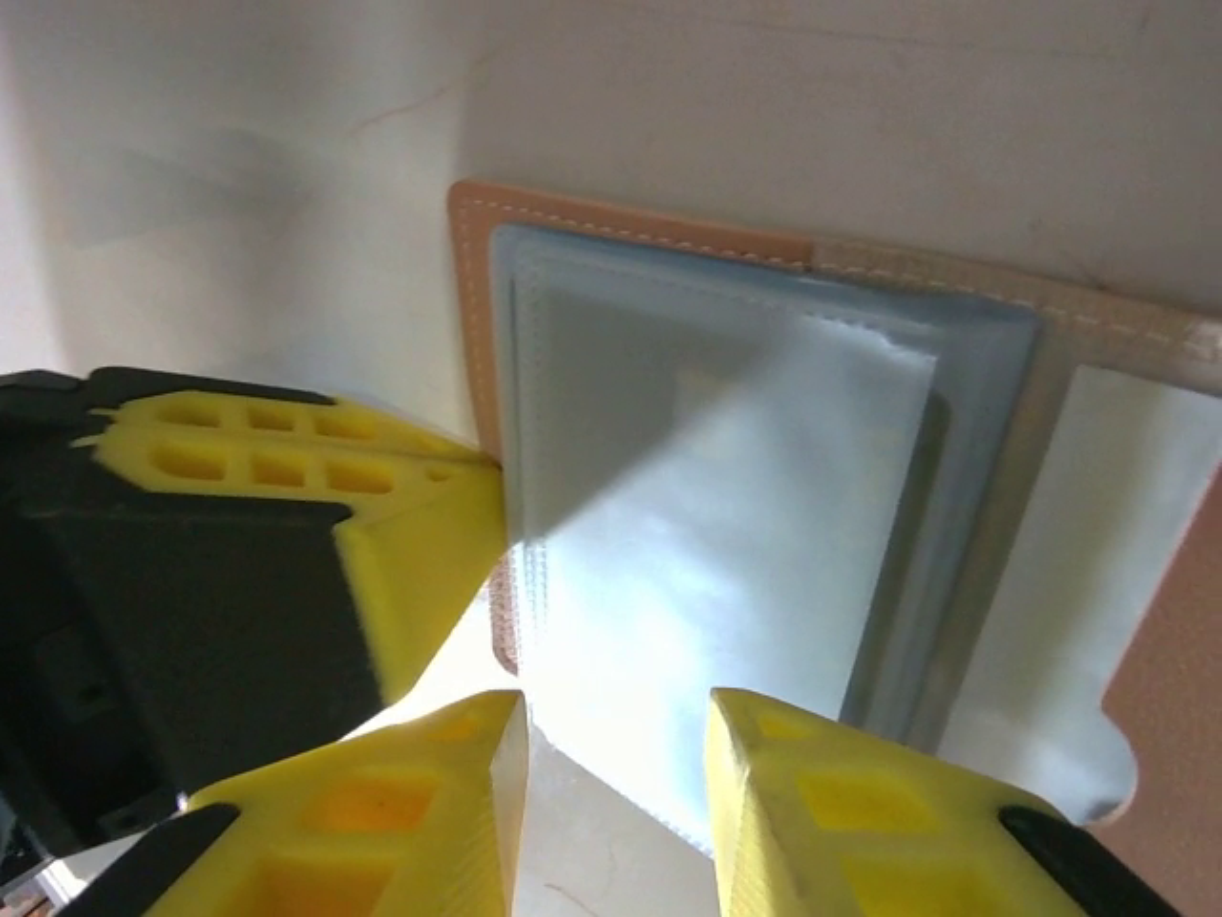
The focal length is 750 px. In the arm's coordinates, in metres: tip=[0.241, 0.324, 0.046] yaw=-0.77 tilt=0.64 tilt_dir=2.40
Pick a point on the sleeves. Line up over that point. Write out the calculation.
Sleeves: at (728, 497)
Spot straight below the gripper: (696, 644)
Error right in the image ~ 0.003 m
Error up in the image ~ 0.025 m
Image right, in the arm's axes = (cos(yaw), sin(yaw)) = (cos(-0.77), sin(-0.77)) = (0.718, -0.696)
Image up, in the arm's axes = (-sin(yaw), cos(yaw)) = (0.696, 0.718)
Move = error right * image right + error up * image up = 0.003 * (0.718, -0.696) + 0.025 * (0.696, 0.718) = (0.020, 0.016) m
Goal = tip + move = (0.241, 0.324) + (0.020, 0.016) = (0.261, 0.340) m
Length of the move = sqrt(0.020**2 + 0.016**2) = 0.026 m
Lined up already (within 0.02 m)? 0.026 >= 0.02, so no
